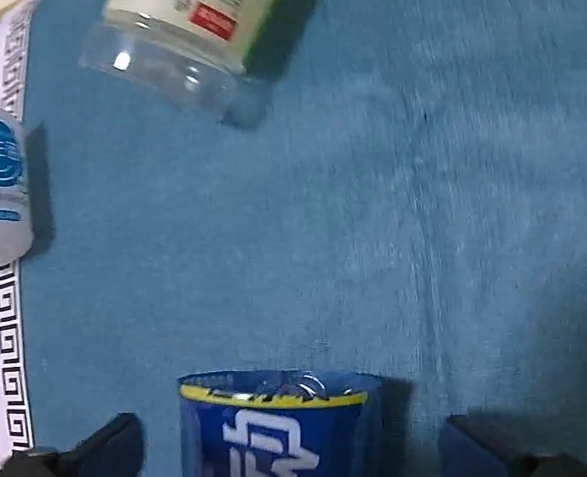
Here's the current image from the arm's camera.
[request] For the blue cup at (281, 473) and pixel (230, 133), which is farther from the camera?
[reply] pixel (230, 133)
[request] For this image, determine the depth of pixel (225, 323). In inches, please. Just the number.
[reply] 8.3
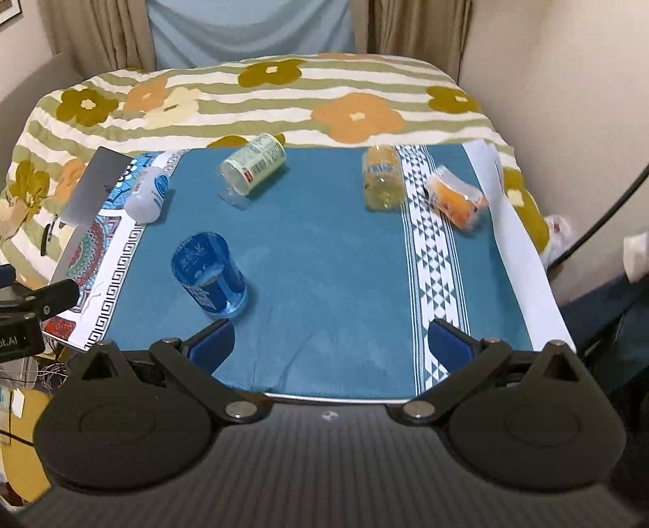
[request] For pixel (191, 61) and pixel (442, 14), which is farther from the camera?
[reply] pixel (191, 61)
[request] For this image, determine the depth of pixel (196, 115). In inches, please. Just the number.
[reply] 35.2
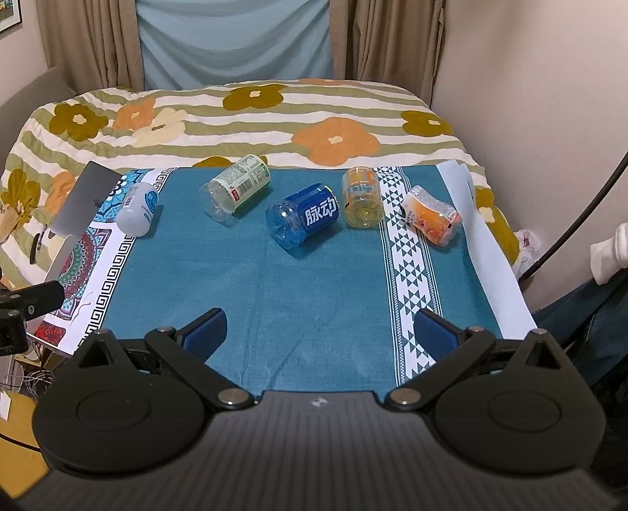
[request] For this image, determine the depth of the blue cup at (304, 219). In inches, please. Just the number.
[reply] 14.4
